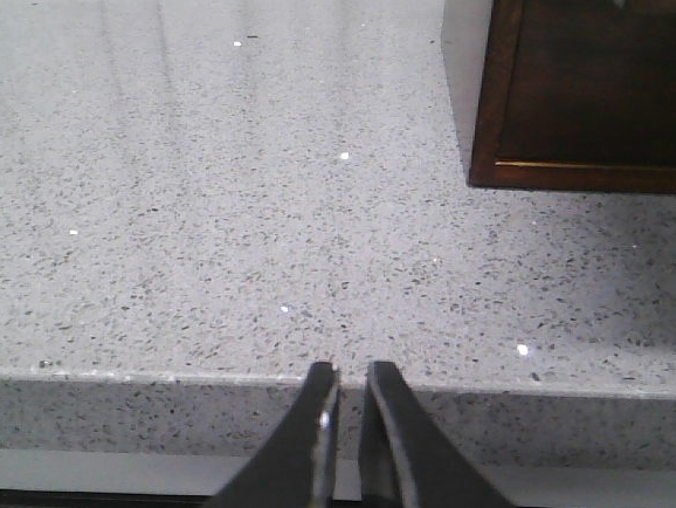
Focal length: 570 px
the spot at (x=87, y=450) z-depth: 0.21 meters
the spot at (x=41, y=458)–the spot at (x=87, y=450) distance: 0.02 meters
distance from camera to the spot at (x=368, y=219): 0.27 meters
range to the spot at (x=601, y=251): 0.24 meters
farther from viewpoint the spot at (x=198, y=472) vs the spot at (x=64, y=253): The spot at (x=64, y=253)
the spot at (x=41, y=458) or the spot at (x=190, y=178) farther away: The spot at (x=190, y=178)
